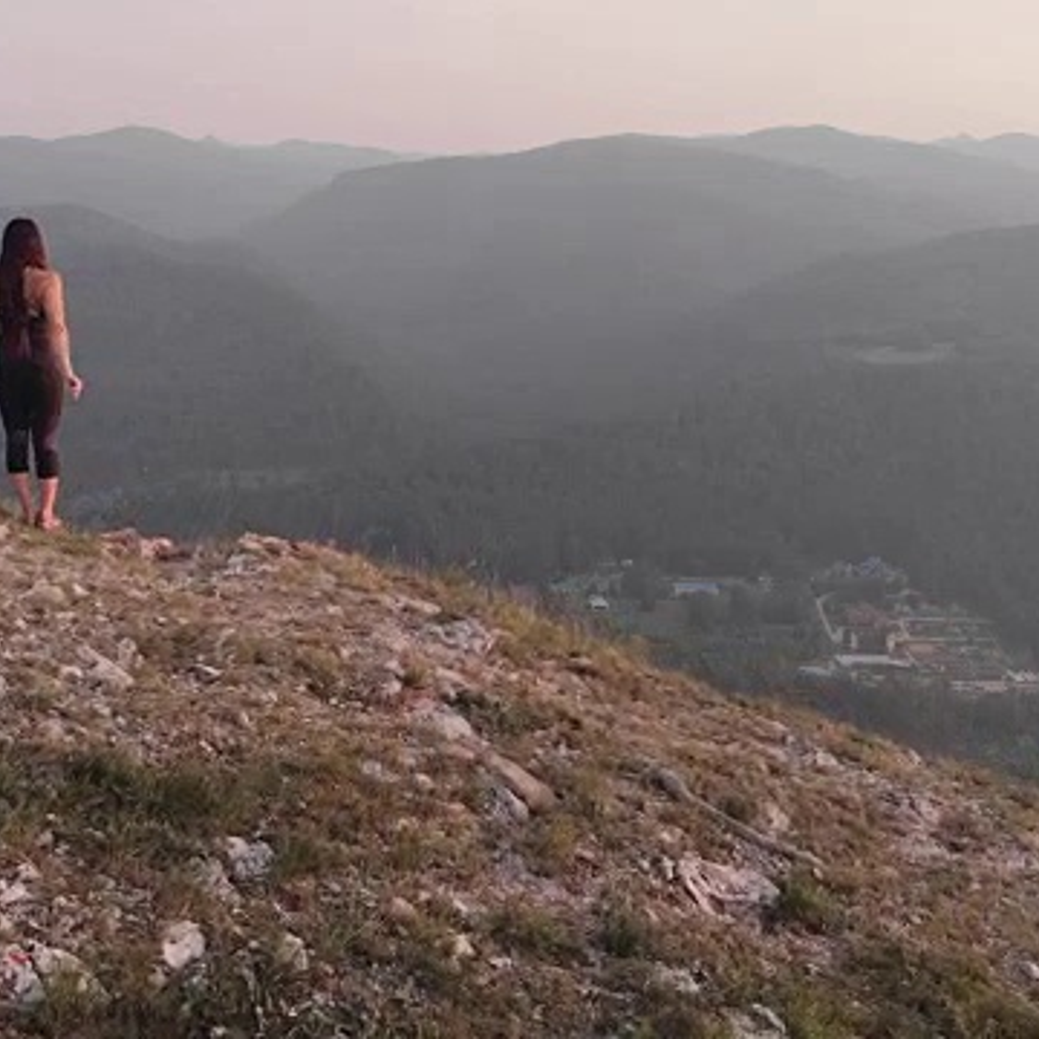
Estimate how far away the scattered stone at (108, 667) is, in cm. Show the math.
Endpoints: (76, 651), (133, 684)
True size ≈ 40.4 cm
Size in the image = √((133 − 76)² + (684 − 651)²) = 66 px
Focal length ≈ 1330 px
Distance from the camera = focal length × true size ÷ size in the image = 1330 × 40.4 ÷ 66 = 814.1 cm
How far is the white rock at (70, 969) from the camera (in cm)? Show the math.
Endpoints: (36, 968), (98, 979)
True size ≈ 25.3 cm
Size in the image = √((98 − 36)² + (979 − 968)²) = 63 px
Distance from the camera = focal length × true size ÷ size in the image = 1330 × 25.3 ÷ 63 = 534.1 cm
